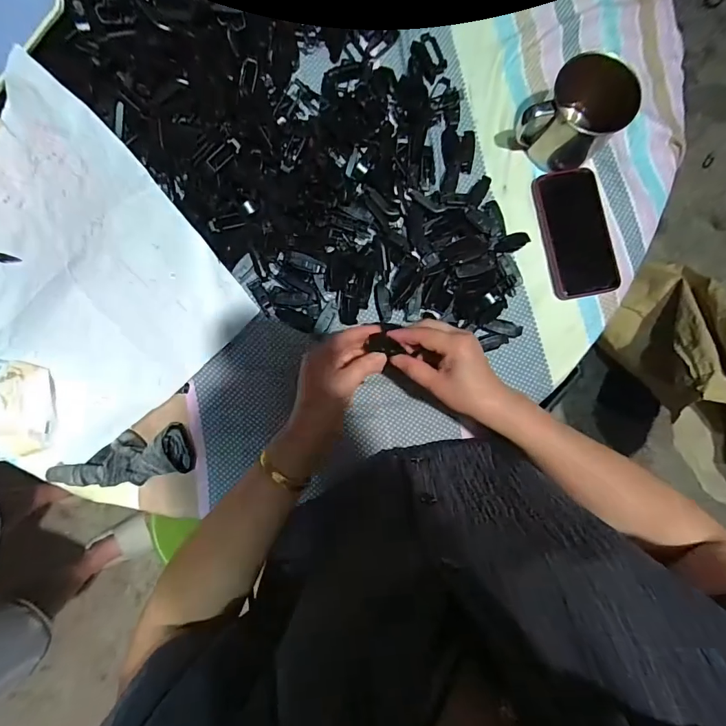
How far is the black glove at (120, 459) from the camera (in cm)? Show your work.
Opposite edges: (48, 481), (193, 442)
Real span ≈ 17.1 cm
Span in pixels = √((193 − 48)² + (481 − 442)²) = 150 px
Focal length ≈ 410 px
Depth = focal length × real span / span in pixels = 410 × 17.1 / 150 = 46.7 cm
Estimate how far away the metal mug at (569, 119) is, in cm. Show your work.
Opposite edges: (528, 158), (627, 66)
Real span ≈ 15.8 cm
Span in pixels = √((627 − 528)² + (158 − 66)²) = 135 px
Depth = focal length × real span / span in pixels = 410 × 15.8 / 135 = 48.0 cm
